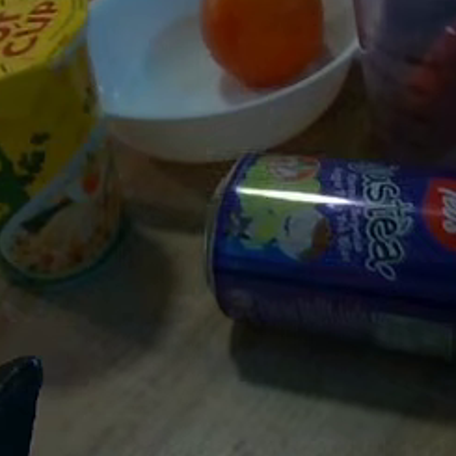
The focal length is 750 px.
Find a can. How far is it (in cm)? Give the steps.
Position in the image: (412, 259)
Edge pixels: (363, 339), (393, 167)
Apparent size = √((393 − 363)² + (339 − 167)²) = 175 px
Actual size ≈ 6.1 cm
Distance = focal length × actual size / apparent size = 750 × 6.1 / 175 = 26.1 cm
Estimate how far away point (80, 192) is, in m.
0.311
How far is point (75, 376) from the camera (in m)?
0.298
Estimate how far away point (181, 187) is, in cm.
36.4
